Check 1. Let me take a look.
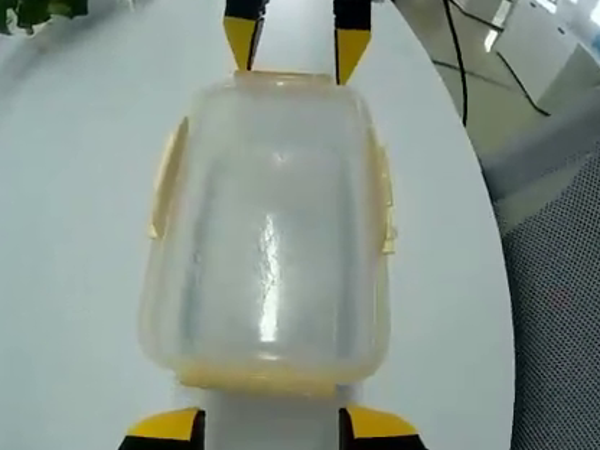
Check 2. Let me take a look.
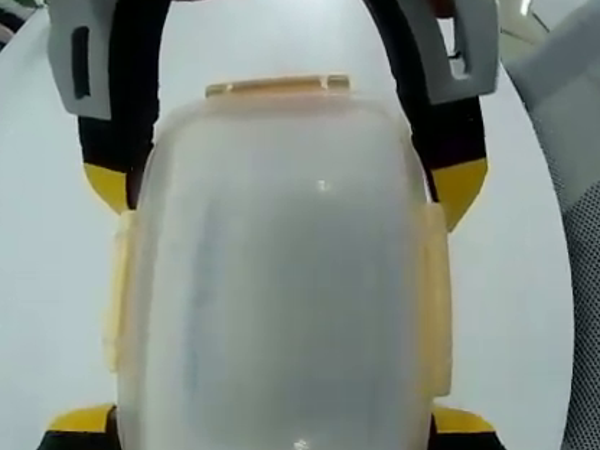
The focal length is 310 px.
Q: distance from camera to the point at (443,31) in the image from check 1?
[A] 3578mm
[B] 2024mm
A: [B]
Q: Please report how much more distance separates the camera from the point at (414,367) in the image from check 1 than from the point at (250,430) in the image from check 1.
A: 26mm
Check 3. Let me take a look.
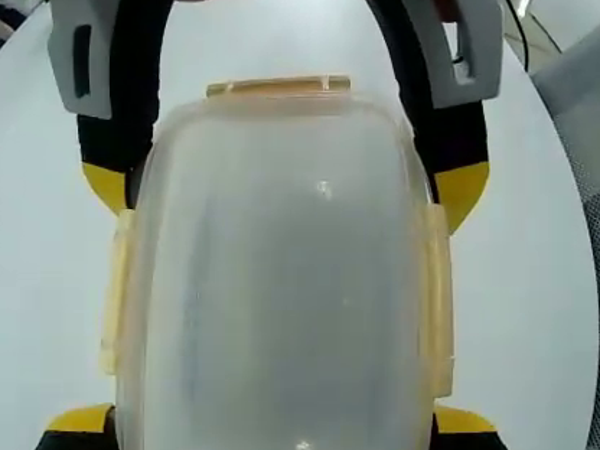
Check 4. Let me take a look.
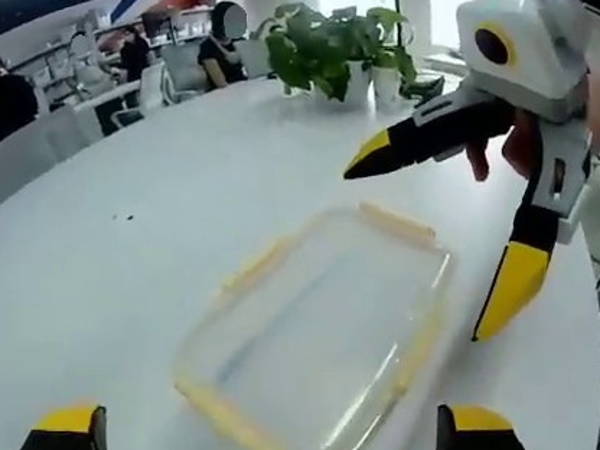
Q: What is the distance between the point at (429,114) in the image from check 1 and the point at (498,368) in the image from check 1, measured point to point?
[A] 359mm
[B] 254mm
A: [B]
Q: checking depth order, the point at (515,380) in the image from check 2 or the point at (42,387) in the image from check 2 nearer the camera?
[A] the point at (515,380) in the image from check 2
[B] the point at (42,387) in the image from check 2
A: [A]
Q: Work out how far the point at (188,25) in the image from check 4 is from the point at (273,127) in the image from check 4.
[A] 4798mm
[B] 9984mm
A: [A]
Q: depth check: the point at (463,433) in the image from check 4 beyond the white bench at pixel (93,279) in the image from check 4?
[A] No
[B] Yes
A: [A]
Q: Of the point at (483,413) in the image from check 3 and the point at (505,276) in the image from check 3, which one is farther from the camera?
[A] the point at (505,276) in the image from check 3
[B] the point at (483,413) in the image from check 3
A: [A]
